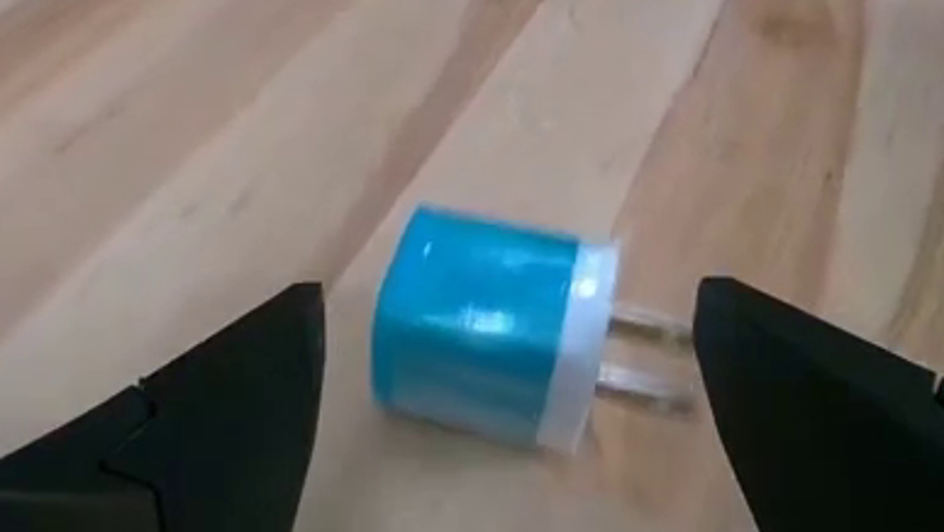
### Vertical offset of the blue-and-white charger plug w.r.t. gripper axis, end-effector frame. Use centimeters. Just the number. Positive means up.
-0.7

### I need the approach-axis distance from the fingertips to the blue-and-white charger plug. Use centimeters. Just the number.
0.5

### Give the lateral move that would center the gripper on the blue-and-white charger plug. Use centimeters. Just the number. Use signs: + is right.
-0.5

